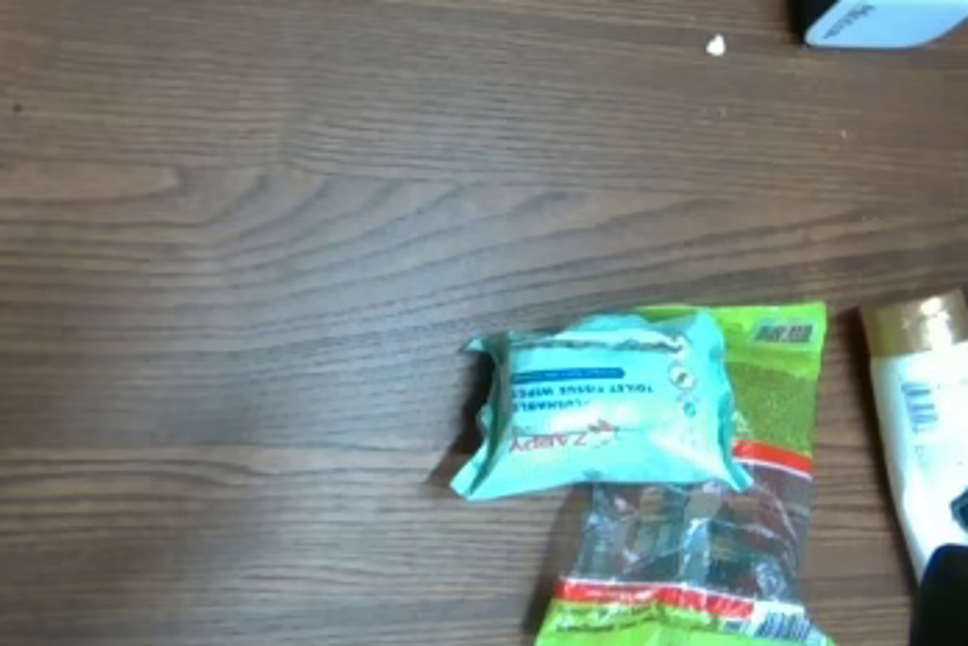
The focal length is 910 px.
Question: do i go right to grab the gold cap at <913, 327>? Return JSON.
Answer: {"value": true}

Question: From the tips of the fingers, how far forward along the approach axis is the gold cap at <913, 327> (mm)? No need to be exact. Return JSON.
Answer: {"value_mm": 318}

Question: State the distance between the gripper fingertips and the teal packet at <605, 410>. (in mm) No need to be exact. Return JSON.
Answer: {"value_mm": 303}

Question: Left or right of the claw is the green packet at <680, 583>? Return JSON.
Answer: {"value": "right"}

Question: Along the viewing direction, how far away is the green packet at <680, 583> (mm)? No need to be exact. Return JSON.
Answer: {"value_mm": 406}

